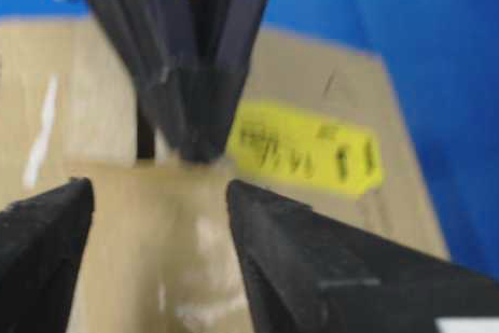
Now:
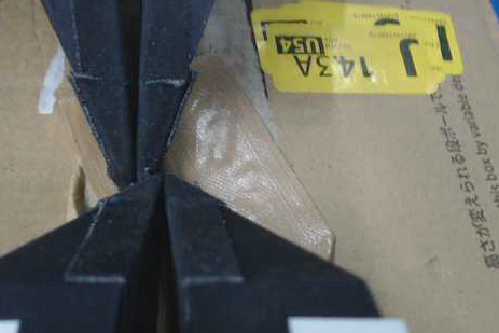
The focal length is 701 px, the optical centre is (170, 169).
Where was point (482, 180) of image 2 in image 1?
hidden
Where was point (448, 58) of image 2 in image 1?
[372, 172]
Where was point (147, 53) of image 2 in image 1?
moved
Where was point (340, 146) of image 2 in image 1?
hidden
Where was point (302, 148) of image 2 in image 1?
hidden
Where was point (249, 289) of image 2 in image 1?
on the gripper
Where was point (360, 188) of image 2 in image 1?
hidden
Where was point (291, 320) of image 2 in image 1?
on the gripper
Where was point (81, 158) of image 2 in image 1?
hidden
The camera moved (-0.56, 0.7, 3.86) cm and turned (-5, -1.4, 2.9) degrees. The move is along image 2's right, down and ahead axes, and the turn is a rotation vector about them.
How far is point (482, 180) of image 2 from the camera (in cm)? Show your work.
Same point in image 1: hidden, so can't triangulate
Estimated depth ~ 18.6 cm
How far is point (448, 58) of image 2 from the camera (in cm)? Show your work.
Same point in image 1: (372, 172)
Lens distortion: small
With the camera's turn undone = (372, 172) rotated by (5, 1.4, -2.9) degrees = (390, 100)
Parallax in x = 390 - 448 = -58 px
Pixels from centre = 390 - 170 = 220 px
Depth = (focal length * move right - pixels from centre * move ahead) / parallax = (701 * (-0.56) - 220 * 3.86) / (-58) = (-392.56 - 849.2) / (-58) = -1241.76 / (-58) = 21.4 cm
